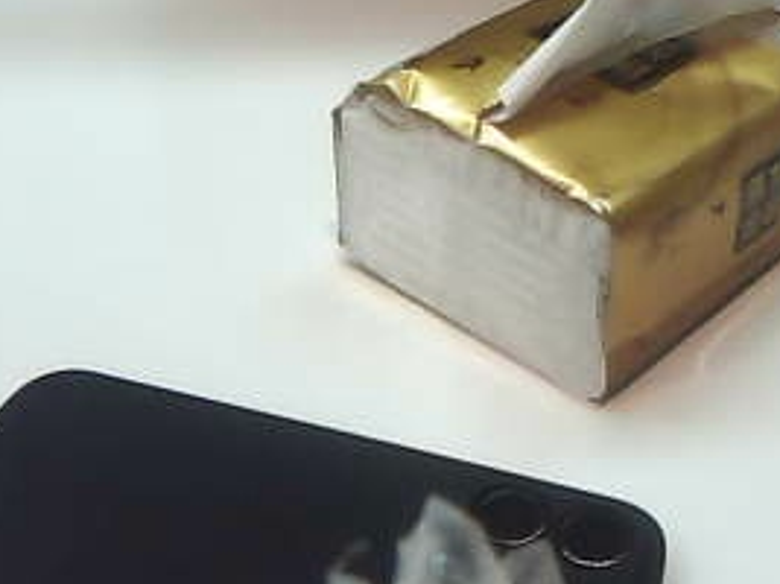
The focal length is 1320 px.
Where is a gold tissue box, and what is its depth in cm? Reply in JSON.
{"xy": [609, 179], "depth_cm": 32.2}
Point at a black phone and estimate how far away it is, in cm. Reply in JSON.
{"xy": [191, 567], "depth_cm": 27.8}
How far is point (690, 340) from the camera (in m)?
0.363
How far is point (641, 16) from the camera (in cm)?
36.6
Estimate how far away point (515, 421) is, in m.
0.333
